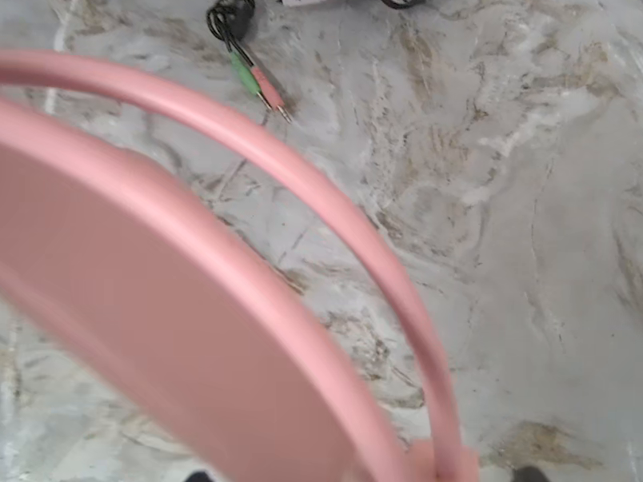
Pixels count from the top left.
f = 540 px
1. Please tell me the depth of the point at (x=620, y=252) as seen from the camera.
roughly 368 mm
2. Depth to the point at (x=268, y=109), please.
roughly 380 mm
3. Please tell me the depth of the point at (x=399, y=34) as seen from the camera.
roughly 403 mm
4. Let me check the distance from the point at (x=304, y=1) to the point at (x=620, y=252).
roughly 283 mm
5. The point at (x=304, y=1) is how far from the camera?
roughly 380 mm
6. distance from camera to the point at (x=368, y=299)?
roughly 352 mm
